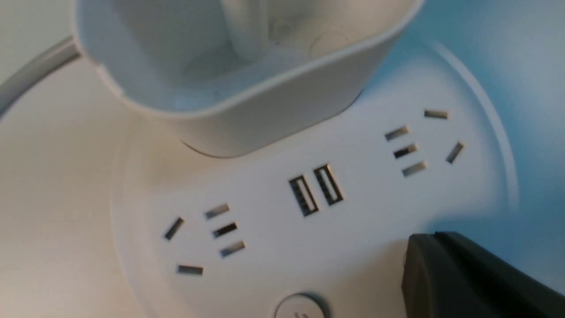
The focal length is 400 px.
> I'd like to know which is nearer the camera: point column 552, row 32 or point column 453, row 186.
Point column 453, row 186
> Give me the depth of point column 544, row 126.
153 mm
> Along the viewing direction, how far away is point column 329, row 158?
131 mm
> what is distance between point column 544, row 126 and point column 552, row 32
37 mm
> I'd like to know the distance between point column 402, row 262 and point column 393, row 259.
3 mm
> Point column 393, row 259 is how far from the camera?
126 mm
